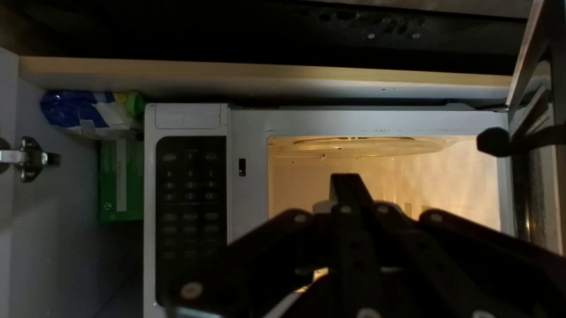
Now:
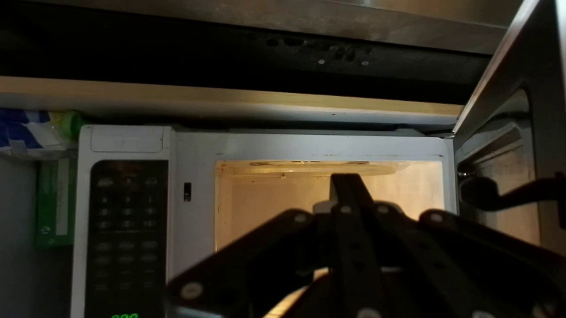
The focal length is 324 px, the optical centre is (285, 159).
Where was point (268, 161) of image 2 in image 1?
[316, 138]
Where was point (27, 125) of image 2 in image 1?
[96, 105]
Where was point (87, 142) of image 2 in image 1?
[152, 120]
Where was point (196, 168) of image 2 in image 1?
[250, 144]
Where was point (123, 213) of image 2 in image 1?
[186, 187]
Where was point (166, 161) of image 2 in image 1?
[224, 137]
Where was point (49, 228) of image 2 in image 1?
[110, 205]
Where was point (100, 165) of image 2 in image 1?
[164, 141]
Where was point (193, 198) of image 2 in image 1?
[248, 173]
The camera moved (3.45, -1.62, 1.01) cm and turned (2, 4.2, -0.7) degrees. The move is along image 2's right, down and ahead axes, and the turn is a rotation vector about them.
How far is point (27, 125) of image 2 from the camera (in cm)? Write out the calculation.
Same point in image 1: (96, 105)
Lens distortion: small
Without the rotation = (96, 105) rotated by (-2, -4.2, 0.7) degrees = (64, 112)
Shift in x = 64 - 27 = 37 px
Pixels from centre = 64 - 285 = -221 px
Depth = (focal length · move right - pixels from centre · move ahead) / shift = (324 · 3.45 - (-221) · 1.01) / 37 = (1117.8 - (-223.21)) / 37 = 1341.01 / 37 = 36.2 cm
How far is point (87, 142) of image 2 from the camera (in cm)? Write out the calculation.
Same point in image 1: (152, 120)
Lens distortion: small
Without the rotation = (152, 120) rotated by (-2, -4.2, 0.7) degrees = (124, 129)
Shift in x = 124 - 87 = 37 px
Pixels from centre = 124 - 285 = -161 px
Depth = (focal length · move right - pixels from centre · move ahead) / shift = (324 · 3.45 - (-161) · 1.01) / 37 = (1117.8 - (-162.61)) / 37 = 1280.41 / 37 = 34.6 cm
